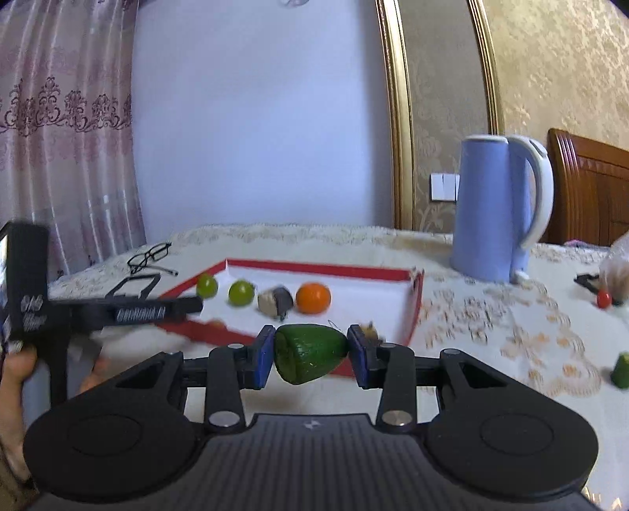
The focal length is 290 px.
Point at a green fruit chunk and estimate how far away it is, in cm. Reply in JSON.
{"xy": [309, 352], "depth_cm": 11.7}
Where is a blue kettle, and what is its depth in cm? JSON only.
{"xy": [496, 229], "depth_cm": 38.6}
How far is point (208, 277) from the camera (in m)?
0.42
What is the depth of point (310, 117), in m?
1.02
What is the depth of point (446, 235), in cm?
66.7
